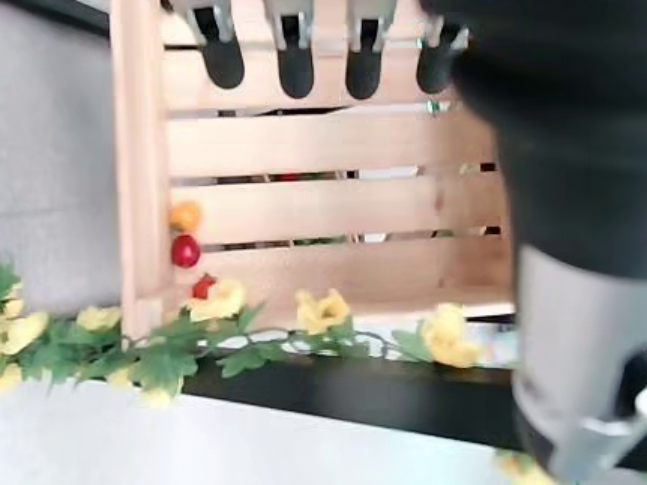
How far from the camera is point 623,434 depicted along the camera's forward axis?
0.121 meters

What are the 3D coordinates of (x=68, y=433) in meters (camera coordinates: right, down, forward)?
(-0.399, 0.300, 0.768)

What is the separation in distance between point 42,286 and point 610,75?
854 millimetres

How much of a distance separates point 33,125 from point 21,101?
0.131 ft

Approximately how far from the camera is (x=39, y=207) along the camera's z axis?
2.553 ft

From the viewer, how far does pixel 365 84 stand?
0.211 metres

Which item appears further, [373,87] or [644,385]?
[373,87]

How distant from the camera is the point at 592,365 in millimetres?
101

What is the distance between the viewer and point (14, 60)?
782 millimetres

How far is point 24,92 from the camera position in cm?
78.6

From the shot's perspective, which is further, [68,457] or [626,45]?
[68,457]

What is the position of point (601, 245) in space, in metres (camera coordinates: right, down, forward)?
(0.046, 0.001, 0.075)

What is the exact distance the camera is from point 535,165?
75mm

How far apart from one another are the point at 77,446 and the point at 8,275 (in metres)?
0.288

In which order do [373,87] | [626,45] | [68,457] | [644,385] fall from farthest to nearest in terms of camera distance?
[68,457]
[373,87]
[644,385]
[626,45]

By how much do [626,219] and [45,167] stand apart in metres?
0.881

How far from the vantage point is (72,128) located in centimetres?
82.4
